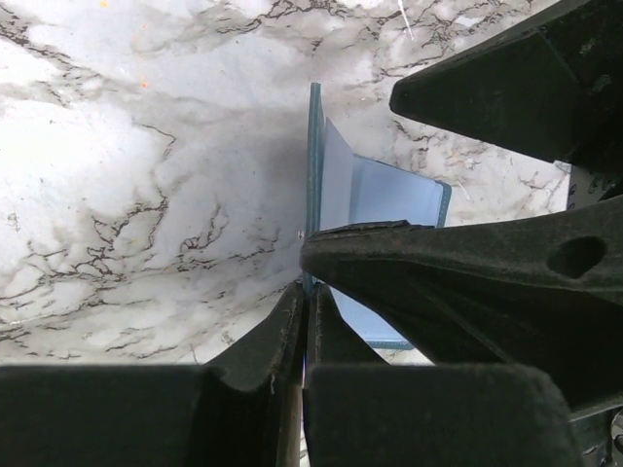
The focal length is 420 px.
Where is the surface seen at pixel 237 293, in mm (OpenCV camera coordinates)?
(-36, 30, 209)

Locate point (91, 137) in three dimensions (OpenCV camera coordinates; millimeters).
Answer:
(-88, -39, 173)

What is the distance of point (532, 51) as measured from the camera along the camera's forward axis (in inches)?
5.44

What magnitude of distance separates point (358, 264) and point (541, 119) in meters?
0.10

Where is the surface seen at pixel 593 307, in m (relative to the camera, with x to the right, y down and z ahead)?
(0.059, 0.016, 0.085)

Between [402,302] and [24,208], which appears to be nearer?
[402,302]

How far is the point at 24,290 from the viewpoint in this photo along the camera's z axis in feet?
0.56

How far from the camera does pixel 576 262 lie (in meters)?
0.07

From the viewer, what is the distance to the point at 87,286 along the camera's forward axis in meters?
0.18

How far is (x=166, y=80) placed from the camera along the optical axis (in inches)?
7.15

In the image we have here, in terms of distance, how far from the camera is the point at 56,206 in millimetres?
172

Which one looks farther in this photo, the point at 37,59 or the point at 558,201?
the point at 558,201

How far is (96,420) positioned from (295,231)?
0.613 feet

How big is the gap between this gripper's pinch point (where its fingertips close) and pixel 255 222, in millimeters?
69

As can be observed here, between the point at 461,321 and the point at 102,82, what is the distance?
161 millimetres

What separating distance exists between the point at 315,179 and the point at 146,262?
0.304ft

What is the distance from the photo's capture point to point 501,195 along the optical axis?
0.28 meters

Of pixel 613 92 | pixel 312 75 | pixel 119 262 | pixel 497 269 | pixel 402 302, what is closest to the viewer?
pixel 497 269

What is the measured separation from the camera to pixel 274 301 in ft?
0.72

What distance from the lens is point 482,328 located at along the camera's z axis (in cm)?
10.3

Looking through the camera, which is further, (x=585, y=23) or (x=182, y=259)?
(x=182, y=259)

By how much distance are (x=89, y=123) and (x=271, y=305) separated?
0.379 ft

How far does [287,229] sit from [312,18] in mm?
103

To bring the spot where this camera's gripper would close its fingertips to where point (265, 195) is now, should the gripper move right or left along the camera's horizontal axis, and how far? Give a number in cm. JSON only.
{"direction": "left", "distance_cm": 2.2}

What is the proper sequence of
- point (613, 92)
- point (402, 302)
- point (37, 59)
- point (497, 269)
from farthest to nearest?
point (37, 59), point (613, 92), point (402, 302), point (497, 269)

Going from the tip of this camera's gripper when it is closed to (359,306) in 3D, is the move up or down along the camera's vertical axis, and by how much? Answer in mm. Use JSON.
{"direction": "down", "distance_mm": 22}

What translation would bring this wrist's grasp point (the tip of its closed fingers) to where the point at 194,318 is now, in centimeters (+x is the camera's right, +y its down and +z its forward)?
(-5.5, 2.0, 5.3)
